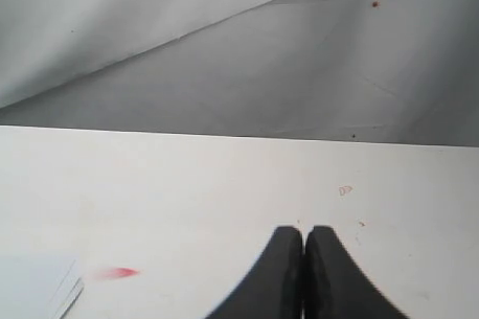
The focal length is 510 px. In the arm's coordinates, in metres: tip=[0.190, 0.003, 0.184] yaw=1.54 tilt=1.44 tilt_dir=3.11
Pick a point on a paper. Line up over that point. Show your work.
Paper: pixel (16, 305)
Where the gripper would land: below the picture
Gap right in the picture ≈ -0.200 m
Gap up in the picture ≈ 0.198 m
Picture right, in the arm's axes = (cos(yaw), sin(yaw)) = (cos(1.54), sin(1.54)) = (0.031, 1.000)
Picture up, in the arm's axes = (-sin(yaw), cos(yaw)) = (-1.000, 0.031)
Move = gap right × picture right + gap up × picture up = -0.200 × (0.031, 1.000) + 0.198 × (-1.000, 0.031) = (-0.204, -0.194) m
Target = tip + move = (0.190, 0.003) + (-0.204, -0.194) = (-0.014, -0.191) m
Distance to move = √((-0.204)² + (-0.194)²) = 0.282 m
Lined up before the move (within 0.02 m)? 0.282 ≥ 0.02, so no
